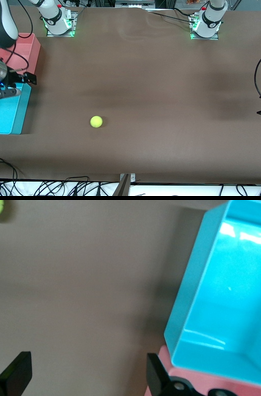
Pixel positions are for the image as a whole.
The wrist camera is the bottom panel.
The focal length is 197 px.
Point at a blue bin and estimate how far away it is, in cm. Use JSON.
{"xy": [223, 305], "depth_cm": 45.7}
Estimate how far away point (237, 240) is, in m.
0.42
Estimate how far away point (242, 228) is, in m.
0.41
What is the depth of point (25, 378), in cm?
13.9
